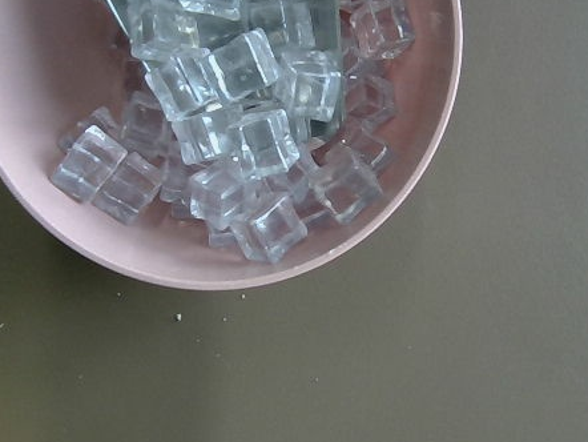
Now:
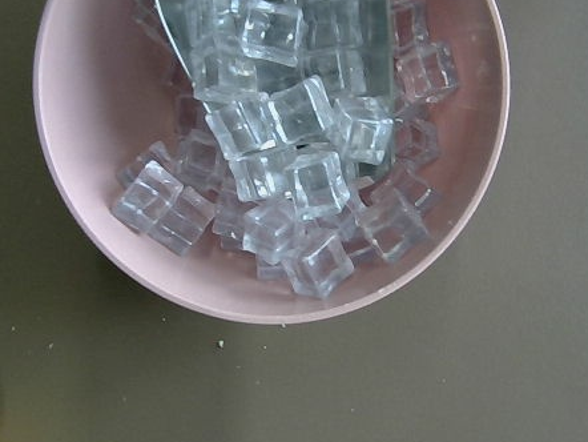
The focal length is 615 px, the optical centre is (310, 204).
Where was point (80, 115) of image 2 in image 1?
[13, 78]
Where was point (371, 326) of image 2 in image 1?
[334, 295]
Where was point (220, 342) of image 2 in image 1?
[178, 315]
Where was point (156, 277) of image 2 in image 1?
[98, 246]
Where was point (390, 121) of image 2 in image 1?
[338, 75]
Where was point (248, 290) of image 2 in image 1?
[198, 259]
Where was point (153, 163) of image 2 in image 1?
[94, 128]
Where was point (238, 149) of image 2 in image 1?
[180, 109]
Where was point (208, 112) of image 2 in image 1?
[148, 71]
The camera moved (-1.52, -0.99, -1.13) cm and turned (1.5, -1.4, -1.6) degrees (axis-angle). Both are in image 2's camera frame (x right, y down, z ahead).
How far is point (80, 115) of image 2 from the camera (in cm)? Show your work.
Same point in image 1: (13, 78)
Lens distortion: small
Without the rotation = (13, 78) rotated by (-1.5, 1.4, 1.6) degrees = (36, 88)
Disparity in x = 36 - 80 = -44 px
Pixels from centre = 36 - 310 = -274 px
Depth = (focal length * move right - pixels from centre * move ahead) / disparity = (615 * (-1.52) - (-274) * (-1.13)) / (-44) = (-934.8 - 309.62) / (-44) = -1244.42 / (-44) = 28.3 cm
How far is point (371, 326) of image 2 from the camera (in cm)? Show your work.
Same point in image 1: (334, 295)
Lens distortion: small
Without the rotation = (334, 295) rotated by (-1.5, 1.4, 1.6) degrees = (346, 312)
Disparity in x = 346 - 371 = -25 px
Pixels from centre = 346 - 310 = 36 px
Depth = (focal length * move right - pixels from centre * move ahead) / disparity = (615 * (-1.52) - 36 * (-1.13)) / (-25) = (-934.8 - (-40.68)) / (-25) = -894.12 / (-25) = 35.8 cm
